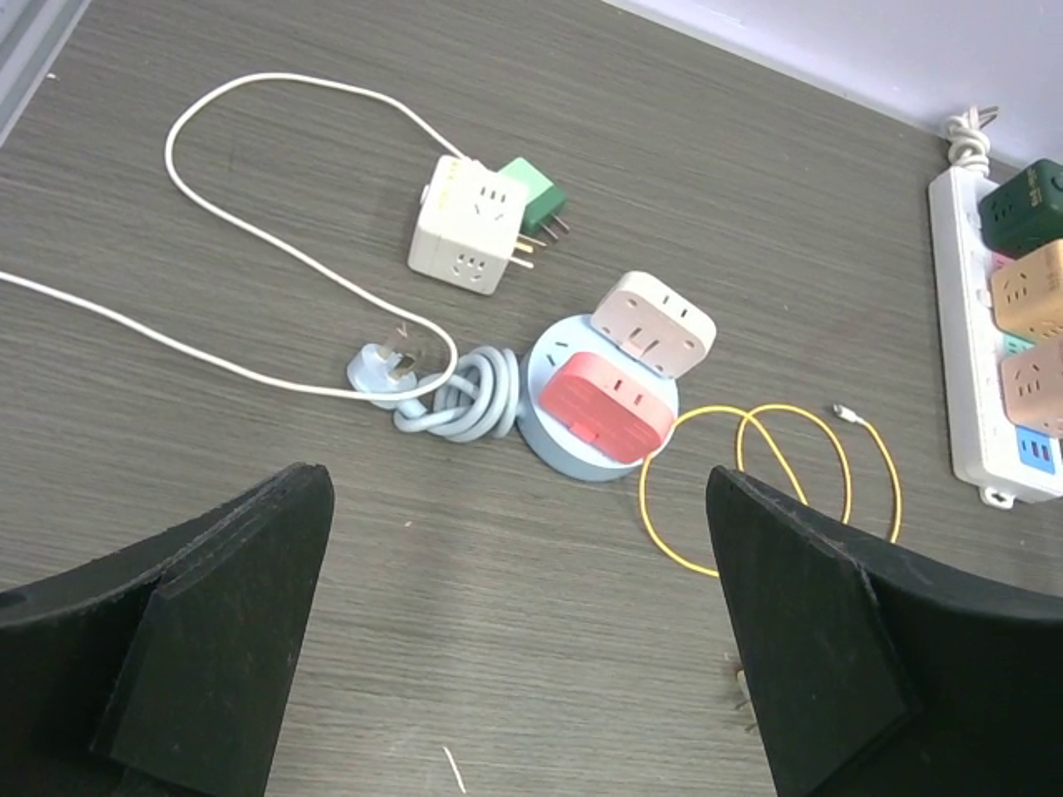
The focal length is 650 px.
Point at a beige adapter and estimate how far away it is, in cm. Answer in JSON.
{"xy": [1027, 286], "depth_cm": 50.1}
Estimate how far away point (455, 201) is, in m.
0.374
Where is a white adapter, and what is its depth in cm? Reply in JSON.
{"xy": [467, 236], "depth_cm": 37.2}
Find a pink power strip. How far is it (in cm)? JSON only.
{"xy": [603, 405], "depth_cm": 33.3}
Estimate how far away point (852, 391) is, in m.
0.491
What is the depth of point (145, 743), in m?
0.077
